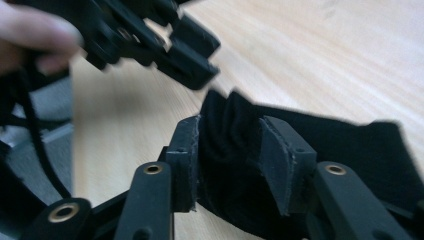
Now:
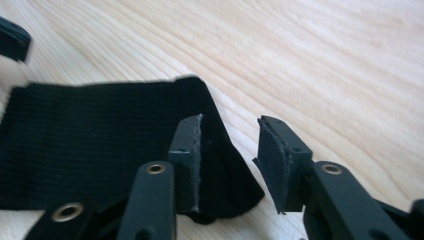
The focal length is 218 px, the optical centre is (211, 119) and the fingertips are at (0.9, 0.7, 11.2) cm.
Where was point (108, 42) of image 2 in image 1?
[287, 59]
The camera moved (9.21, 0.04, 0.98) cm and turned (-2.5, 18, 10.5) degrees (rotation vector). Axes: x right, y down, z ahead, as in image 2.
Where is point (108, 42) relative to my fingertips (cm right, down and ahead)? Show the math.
In image 1: (287, 59)
Lens distortion: small
Without the rotation = (287, 59) rotated by (2.5, -18, -10.5) degrees = (204, 45)
Shift in x = 204 - 108 = 96 px
Pixels from centre = 204 - 211 = -7 px
Depth = (focal length * move right - pixels from centre * move ahead) / shift = (218 * 9.21 - (-7) * 0.98) / 96 = (2007.78 - (-6.86)) / 96 = 2014.64 / 96 = 21.0 cm
Right of the camera = (x - centre x) * depth / focal length = (108 - 211) * 21.0 / 218 = -9.9 cm
Down from the camera = (y - centre y) * depth / focal length = (42 - 119) * 21.0 / 218 = -7.4 cm
Offset = (right, down, depth) - fingertips = (-9.9, -7.4, 21.0) - (0.9, 0.7, 11.2) = (-10.8, -8.1, 9.8) cm
Is that point where the fingertips would close? no
